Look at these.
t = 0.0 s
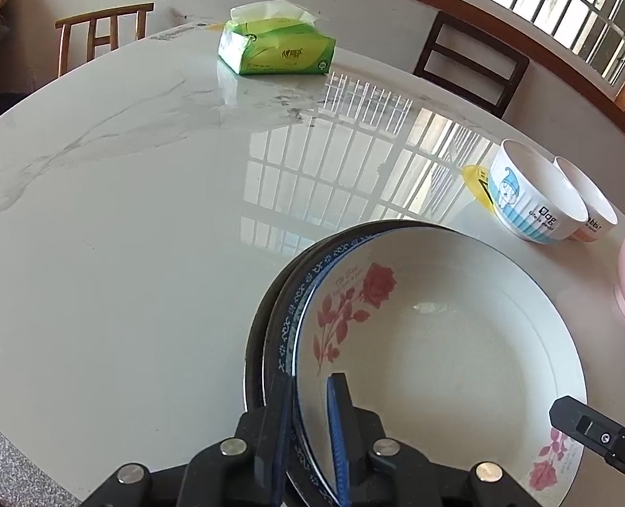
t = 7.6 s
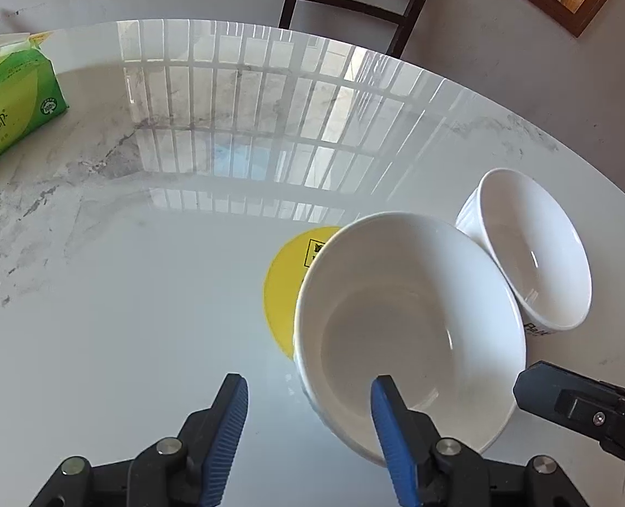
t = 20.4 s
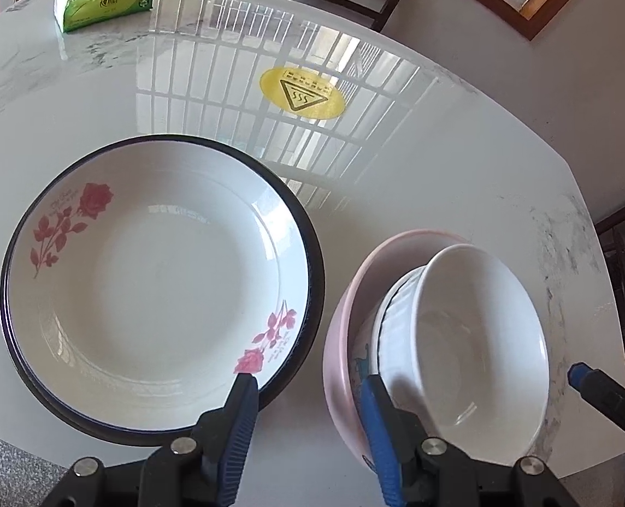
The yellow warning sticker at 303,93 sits 34.0 cm from the camera.
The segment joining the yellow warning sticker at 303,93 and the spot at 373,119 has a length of 8.5 cm.
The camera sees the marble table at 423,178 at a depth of 34.3 cm.
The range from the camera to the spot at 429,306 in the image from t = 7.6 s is 17.1 cm.
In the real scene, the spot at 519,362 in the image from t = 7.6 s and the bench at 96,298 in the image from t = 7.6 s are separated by 22.6 cm, point to point.
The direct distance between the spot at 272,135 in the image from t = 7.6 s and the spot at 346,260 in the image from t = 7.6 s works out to 14.1 cm.
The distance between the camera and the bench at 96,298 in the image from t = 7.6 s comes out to 15.9 cm.
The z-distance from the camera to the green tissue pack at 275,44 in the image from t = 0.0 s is 36.0 cm.
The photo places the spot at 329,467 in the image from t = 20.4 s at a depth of 17.8 cm.
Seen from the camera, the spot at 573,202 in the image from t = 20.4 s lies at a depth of 55.9 cm.
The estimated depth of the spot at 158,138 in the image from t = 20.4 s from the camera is 20.0 cm.
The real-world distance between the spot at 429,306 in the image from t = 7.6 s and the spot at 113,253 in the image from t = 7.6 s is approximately 18.2 cm.
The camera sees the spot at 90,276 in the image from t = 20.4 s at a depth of 16.6 cm.
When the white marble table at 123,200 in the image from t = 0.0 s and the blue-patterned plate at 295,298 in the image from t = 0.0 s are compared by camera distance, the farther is the white marble table.
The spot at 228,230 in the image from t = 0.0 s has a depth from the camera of 21.0 cm.
